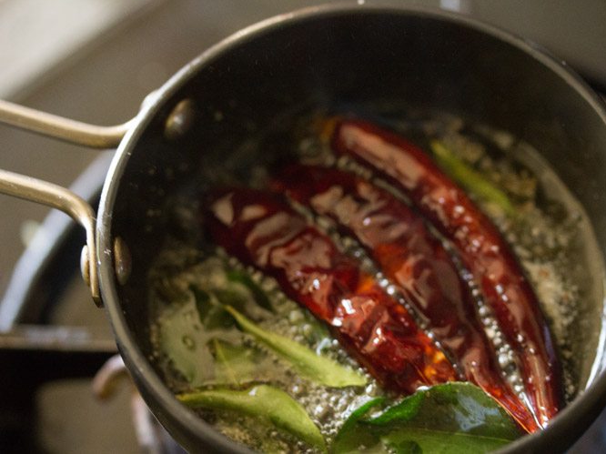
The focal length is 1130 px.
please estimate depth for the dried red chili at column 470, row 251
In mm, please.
Relative to the camera, the dried red chili at column 470, row 251 sits at a depth of 235 mm.

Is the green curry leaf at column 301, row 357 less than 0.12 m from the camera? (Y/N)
N

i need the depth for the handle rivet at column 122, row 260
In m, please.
Measured from the camera, the handle rivet at column 122, row 260 is 0.21 m away.

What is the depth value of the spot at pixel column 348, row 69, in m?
The spot at pixel column 348, row 69 has a depth from the camera of 0.25 m.

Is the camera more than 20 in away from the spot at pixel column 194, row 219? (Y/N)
N

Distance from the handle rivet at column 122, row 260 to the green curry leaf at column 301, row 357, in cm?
The 3D distance between the green curry leaf at column 301, row 357 and the handle rivet at column 122, row 260 comes to 4 cm.

